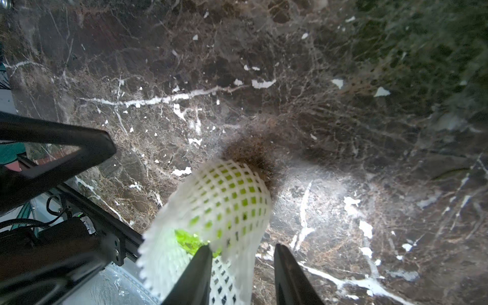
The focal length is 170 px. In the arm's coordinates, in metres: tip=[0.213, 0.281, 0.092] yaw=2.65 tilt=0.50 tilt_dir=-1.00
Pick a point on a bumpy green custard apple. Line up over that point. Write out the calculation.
Bumpy green custard apple: pixel (221, 183)
Where the gripper would land: (278, 194)
Offset right in the image ≈ -0.038 m
Offset up in the image ≈ 0.020 m
Image right, in the arm's axes = (cos(yaw), sin(yaw)) = (cos(2.65), sin(2.65)) = (-0.882, 0.472)
Image up, in the arm's axes = (-sin(yaw), cos(yaw)) = (-0.472, -0.882)
Move = offset right × image right + offset up × image up = -0.038 × (-0.882, 0.472) + 0.020 × (-0.472, -0.882) = (0.024, -0.036) m
New position = tip + move = (0.213, 0.281) + (0.024, -0.036) = (0.237, 0.245) m
Length of the move = √(0.024² + (-0.036)²) = 0.043 m
Lined up before the move (within 0.02 m)? 0.043 ≥ 0.02, so no
